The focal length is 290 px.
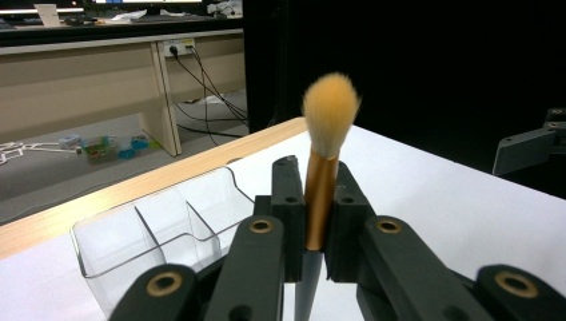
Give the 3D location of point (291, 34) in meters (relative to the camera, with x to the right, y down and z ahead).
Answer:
(0.041, -0.573, 1.310)

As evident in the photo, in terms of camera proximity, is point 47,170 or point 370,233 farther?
point 47,170

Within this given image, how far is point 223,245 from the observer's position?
0.229 m

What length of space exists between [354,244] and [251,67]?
1440 millimetres

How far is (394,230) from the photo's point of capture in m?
0.070

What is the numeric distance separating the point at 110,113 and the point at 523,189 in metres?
1.641

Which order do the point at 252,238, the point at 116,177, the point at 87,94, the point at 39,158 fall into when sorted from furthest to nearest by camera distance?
the point at 39,158 > the point at 116,177 > the point at 87,94 > the point at 252,238

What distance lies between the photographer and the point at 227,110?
242.2 cm

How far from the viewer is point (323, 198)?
0.083 metres

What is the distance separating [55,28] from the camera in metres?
0.821

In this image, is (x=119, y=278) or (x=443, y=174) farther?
(x=443, y=174)

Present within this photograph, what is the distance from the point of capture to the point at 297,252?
0.265 feet

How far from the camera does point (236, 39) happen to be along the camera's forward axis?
5.674 feet

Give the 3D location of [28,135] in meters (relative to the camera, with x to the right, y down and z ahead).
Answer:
(-1.143, -0.112, 1.292)

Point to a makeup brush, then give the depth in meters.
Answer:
(319, 194), 0.083 meters

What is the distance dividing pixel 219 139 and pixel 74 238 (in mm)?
1839

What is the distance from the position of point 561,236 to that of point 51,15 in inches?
68.65

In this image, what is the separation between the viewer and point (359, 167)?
1.517 ft
